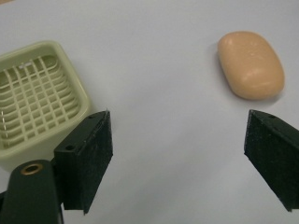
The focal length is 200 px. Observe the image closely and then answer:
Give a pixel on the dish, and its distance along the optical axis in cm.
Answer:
(27, 100), 19.1 cm

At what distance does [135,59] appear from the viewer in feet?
0.781

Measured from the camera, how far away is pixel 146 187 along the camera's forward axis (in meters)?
0.155

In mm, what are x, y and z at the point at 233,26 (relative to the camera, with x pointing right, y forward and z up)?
(112, 262, 113)

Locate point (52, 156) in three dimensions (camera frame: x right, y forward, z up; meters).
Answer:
(-0.077, 0.163, -0.035)

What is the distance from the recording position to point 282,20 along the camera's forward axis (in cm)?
26.2

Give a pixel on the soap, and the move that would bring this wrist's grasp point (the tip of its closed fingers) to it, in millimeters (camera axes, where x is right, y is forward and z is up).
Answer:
(251, 65), offset (83, 76, 52)

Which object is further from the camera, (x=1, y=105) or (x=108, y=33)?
(x=108, y=33)

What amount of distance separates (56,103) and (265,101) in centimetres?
19.6

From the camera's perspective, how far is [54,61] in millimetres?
220

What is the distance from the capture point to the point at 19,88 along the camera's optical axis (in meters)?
0.201

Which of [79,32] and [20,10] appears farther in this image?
[20,10]

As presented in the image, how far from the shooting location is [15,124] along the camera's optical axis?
0.584 ft

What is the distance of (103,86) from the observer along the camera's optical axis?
218 millimetres

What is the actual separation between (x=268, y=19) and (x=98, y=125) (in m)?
0.289

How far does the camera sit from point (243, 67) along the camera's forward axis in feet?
0.624

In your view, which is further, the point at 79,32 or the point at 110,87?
the point at 79,32

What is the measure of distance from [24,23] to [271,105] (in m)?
0.336

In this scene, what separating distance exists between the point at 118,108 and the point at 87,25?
0.154 m
